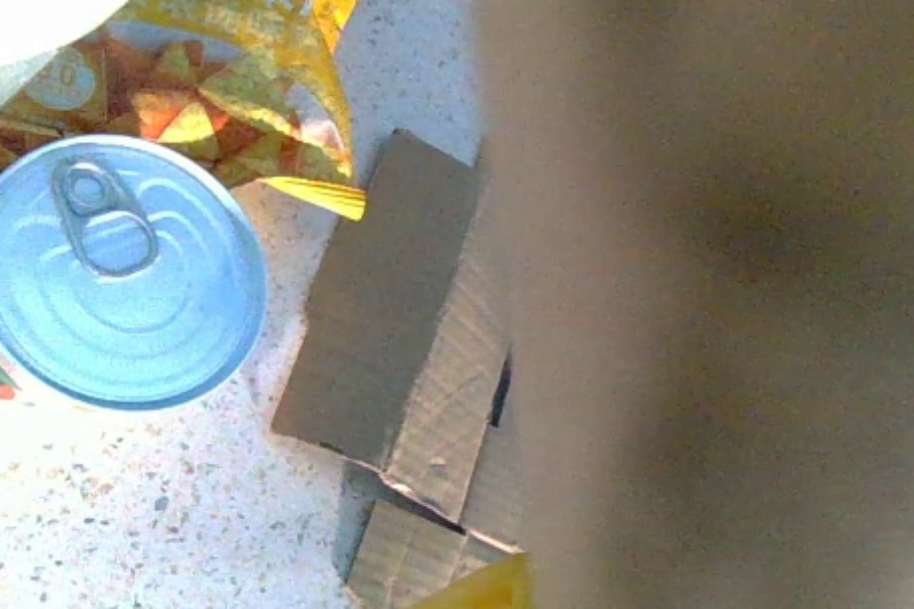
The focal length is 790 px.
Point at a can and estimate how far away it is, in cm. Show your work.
Position in the image: (103, 278)
Edges: (93, 135), (93, 404)
Span in the image = 404 − 135 = 269 px
Actual span ≈ 7.1 cm
Depth = focal length × actual span / span in the image = 790 × 7.1 / 269 = 20.9 cm
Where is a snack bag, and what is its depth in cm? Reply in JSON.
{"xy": [213, 67], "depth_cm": 26.7}
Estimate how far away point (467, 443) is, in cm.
35.9
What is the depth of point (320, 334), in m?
0.32
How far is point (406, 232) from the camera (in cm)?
35.5
